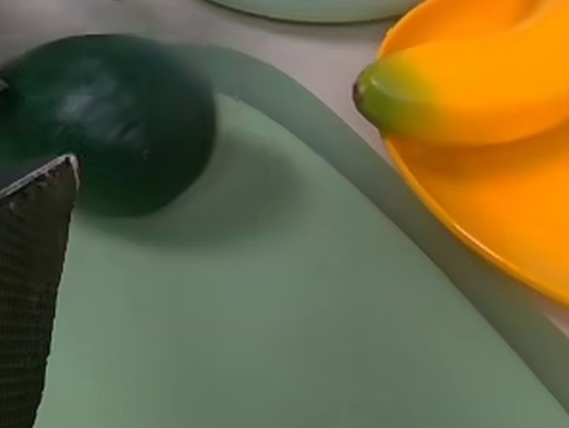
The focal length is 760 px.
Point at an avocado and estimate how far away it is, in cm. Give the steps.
Pixel: (100, 121)
Edges: (6, 87), (211, 155)
Size in the image = sqrt((211 - 6)^2 + (155 - 87)^2) = 216 px
Real size ≈ 6.3 cm
Distance = focal length * real size / size in the image = 760 * 6.3 / 216 = 22.2 cm
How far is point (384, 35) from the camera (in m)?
0.318
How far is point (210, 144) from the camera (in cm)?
23.6
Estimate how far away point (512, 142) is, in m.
0.262
